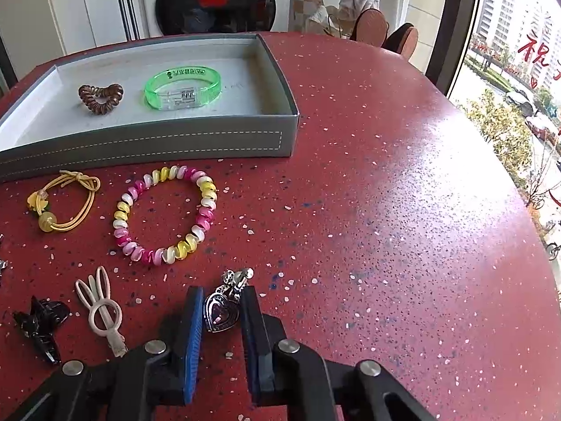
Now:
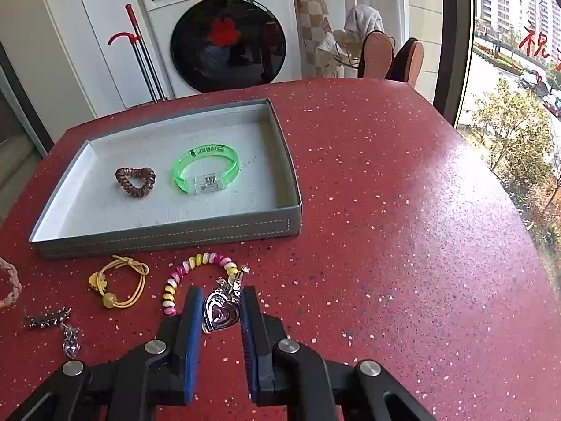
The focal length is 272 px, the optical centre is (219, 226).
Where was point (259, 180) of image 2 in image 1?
[243, 102]
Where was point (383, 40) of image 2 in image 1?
[379, 18]
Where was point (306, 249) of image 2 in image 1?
[299, 173]
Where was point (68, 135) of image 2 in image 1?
[35, 70]
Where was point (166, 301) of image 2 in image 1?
[117, 220]
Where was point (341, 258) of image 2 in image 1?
[341, 188]
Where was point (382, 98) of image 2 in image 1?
[376, 61]
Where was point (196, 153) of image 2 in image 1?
[172, 74]
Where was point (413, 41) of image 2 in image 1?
[408, 26]
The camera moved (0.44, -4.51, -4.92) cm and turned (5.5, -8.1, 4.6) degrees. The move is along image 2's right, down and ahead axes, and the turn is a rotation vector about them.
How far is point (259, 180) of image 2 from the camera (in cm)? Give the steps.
Match in image 1: (243, 102)
Lens distortion: too large to triangulate
Depth ≈ 28.6 cm
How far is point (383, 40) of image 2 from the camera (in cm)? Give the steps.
Match in image 1: (379, 18)
Lens distortion: too large to triangulate
Depth ≈ 54.4 cm
